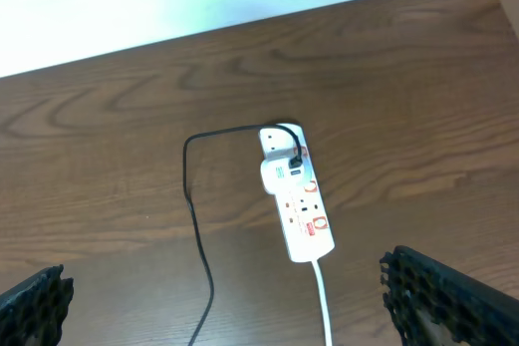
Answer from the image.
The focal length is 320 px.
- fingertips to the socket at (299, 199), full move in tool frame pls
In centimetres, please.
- It's 12.2 cm right, 17.0 cm down and 33.5 cm forward.
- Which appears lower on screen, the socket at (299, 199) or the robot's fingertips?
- In the photo, the robot's fingertips appear lower than the socket at (299, 199).
